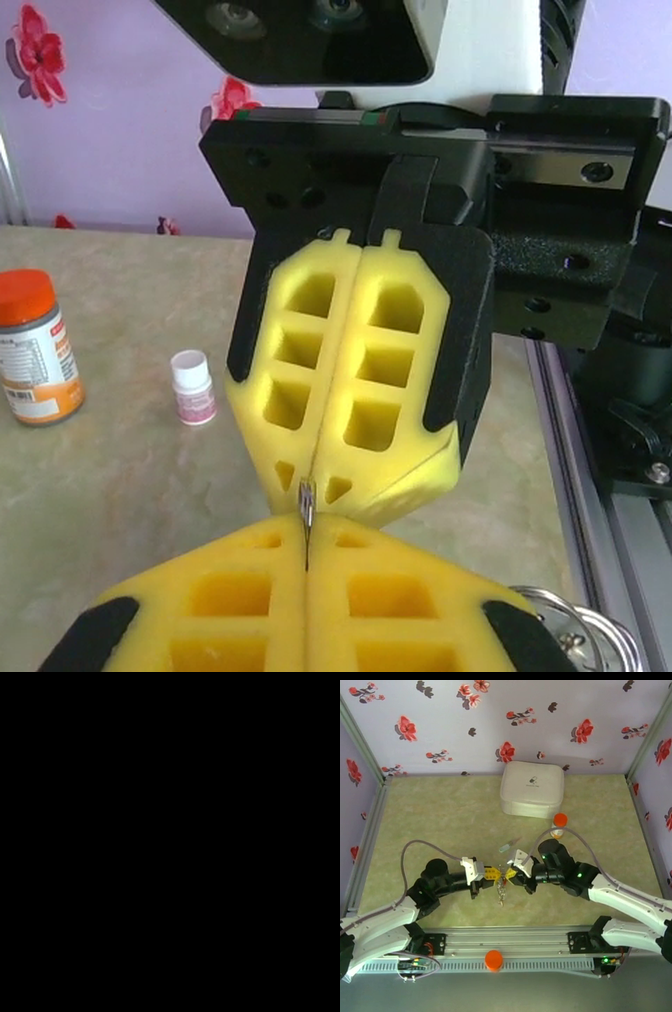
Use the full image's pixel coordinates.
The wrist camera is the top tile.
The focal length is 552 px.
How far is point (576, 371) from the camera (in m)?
0.422
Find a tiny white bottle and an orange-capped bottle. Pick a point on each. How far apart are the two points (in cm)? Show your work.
Tiny white bottle: pixel (192, 388), depth ≈ 39.6 cm
Orange-capped bottle: pixel (25, 349), depth ≈ 37.7 cm
Gap in the image plane ≈ 11.5 cm
Depth gap = 39.6 - 37.7 = 1.9 cm
Straight-line distance = √(gap in the image plane² + depth gap²) = √(11.5² + 1.9²) = 11.7 cm
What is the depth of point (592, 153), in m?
0.111
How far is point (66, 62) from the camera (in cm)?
71.4
